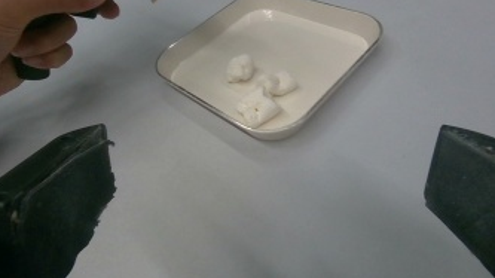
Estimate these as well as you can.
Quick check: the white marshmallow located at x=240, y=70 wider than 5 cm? no
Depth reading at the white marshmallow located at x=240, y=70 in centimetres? roughly 26.1 cm
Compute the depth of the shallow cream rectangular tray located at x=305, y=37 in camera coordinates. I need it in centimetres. roughly 29.1 cm
